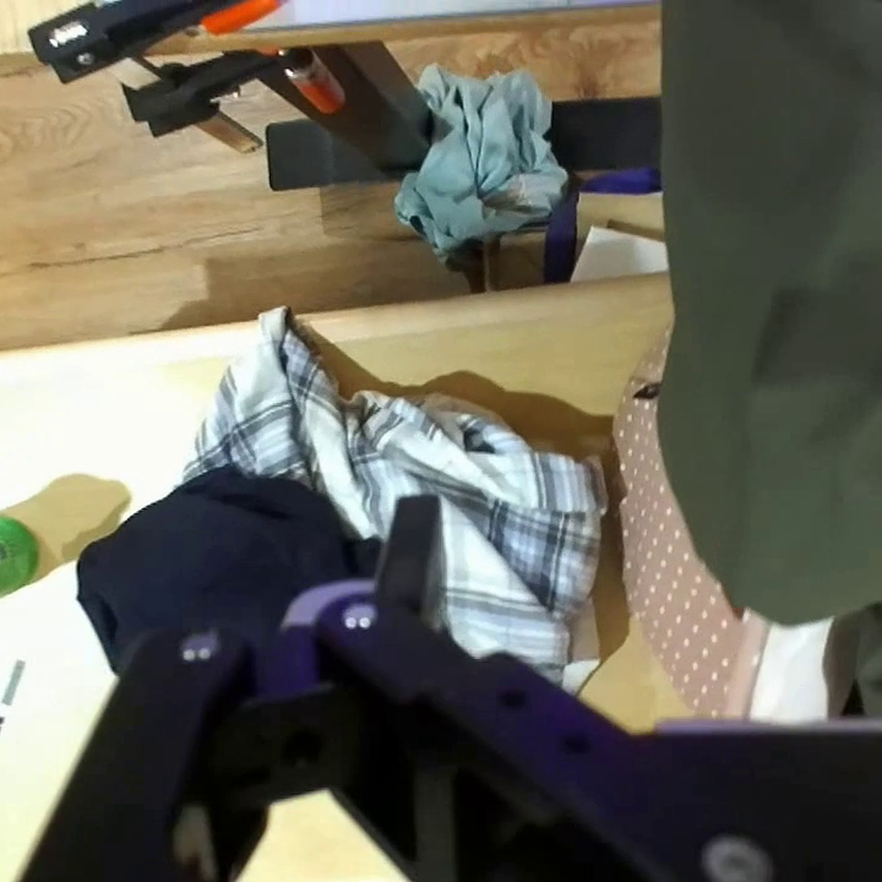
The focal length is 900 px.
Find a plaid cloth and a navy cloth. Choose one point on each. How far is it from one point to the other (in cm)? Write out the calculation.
Plaid cloth: pixel (376, 448), depth ≈ 65.1 cm
Navy cloth: pixel (218, 553), depth ≈ 67.5 cm
Offset in the image plane ≈ 14.5 cm
Depth offset = 67.5 − 65.1 = 2.4 cm
Straight-line distance = √(offset in the image plane² + depth offset²) = √(14.5² + 2.4²) = 14.7 cm
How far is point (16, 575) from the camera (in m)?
0.728
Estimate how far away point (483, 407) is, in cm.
71.8
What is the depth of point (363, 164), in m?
1.063
